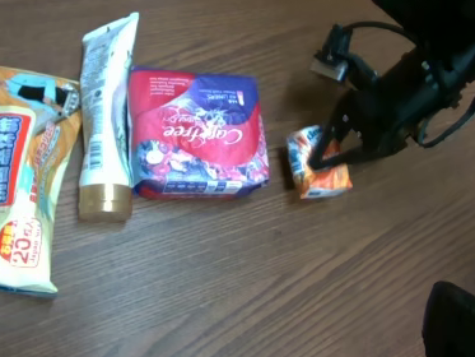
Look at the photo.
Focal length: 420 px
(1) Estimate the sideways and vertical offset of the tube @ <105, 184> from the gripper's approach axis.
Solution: Left 3.3 inches, down 4.2 inches.
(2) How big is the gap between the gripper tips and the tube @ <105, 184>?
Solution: ~10.9 inches.
